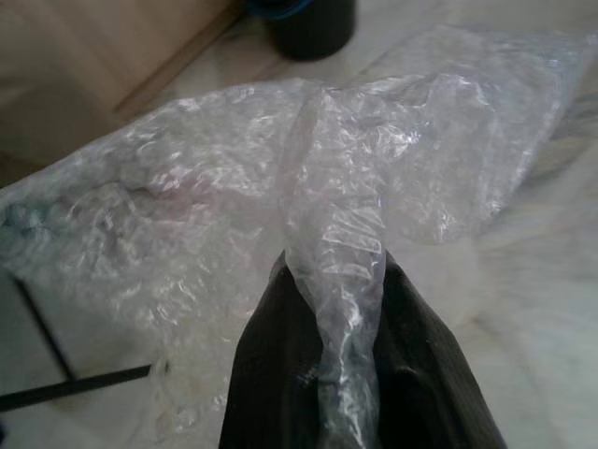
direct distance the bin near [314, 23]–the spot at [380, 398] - 92cm
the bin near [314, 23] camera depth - 85cm
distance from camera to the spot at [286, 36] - 90cm
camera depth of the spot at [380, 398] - 6cm
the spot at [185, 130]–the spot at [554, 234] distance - 94cm
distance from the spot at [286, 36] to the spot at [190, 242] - 88cm
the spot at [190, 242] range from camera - 13cm
